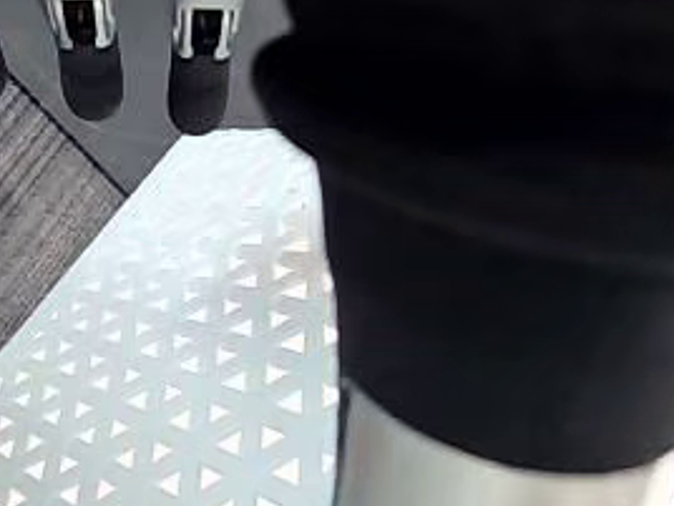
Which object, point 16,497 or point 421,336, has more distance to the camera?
point 16,497
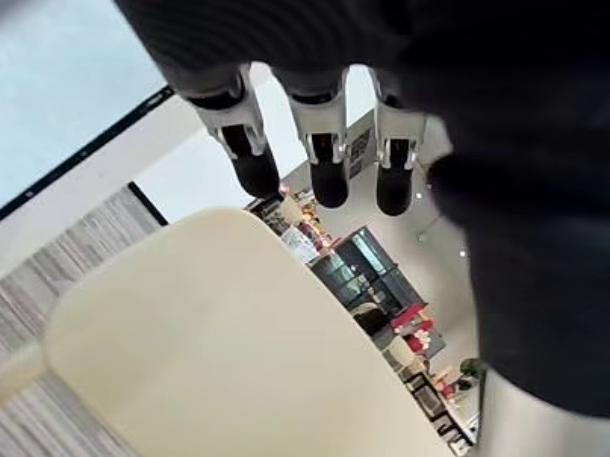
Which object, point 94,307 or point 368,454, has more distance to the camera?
point 368,454
